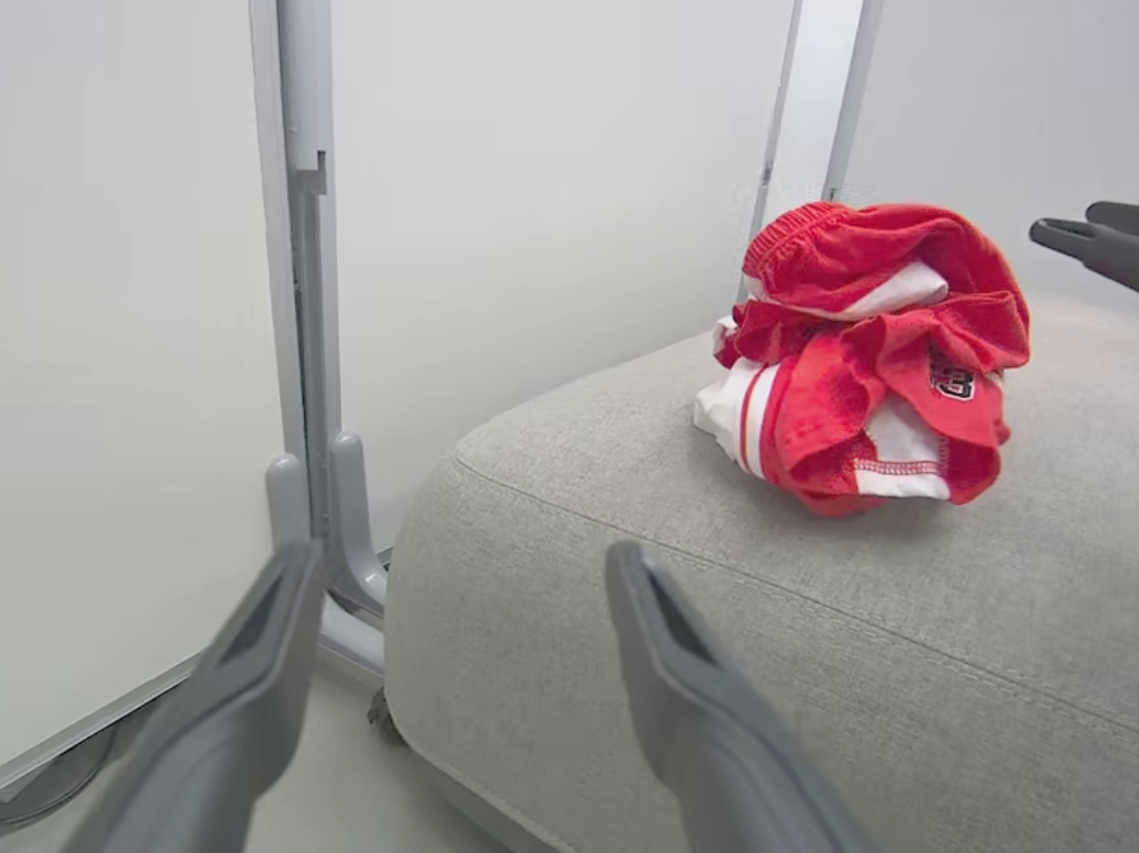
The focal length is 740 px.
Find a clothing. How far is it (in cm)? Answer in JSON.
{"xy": [868, 360], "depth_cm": 33.9}
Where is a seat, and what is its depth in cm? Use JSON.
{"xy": [961, 640], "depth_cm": 31.3}
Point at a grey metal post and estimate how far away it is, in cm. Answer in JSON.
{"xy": [309, 294], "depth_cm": 66.6}
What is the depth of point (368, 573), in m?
0.822
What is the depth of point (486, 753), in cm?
48.6
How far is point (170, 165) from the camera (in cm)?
52.6
